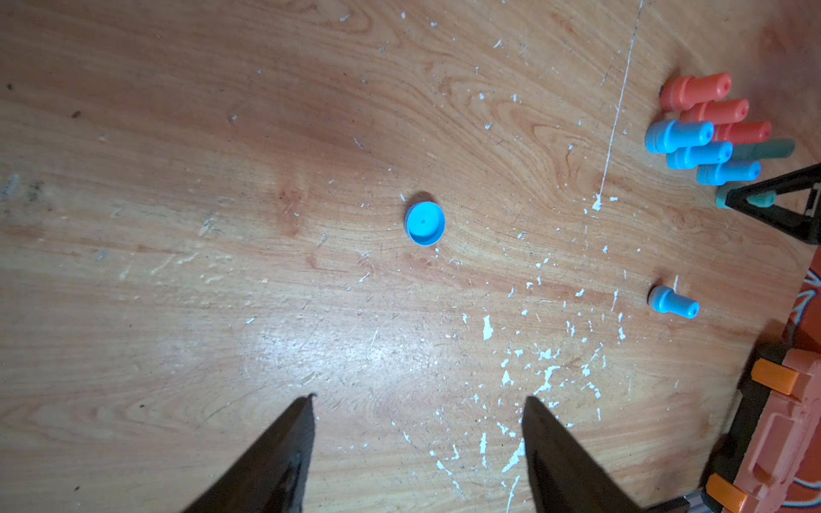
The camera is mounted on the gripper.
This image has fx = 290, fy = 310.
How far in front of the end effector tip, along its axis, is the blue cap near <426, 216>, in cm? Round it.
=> 11 cm
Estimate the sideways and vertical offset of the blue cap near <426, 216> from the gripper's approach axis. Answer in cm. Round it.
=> right: 1 cm, then up: 2 cm
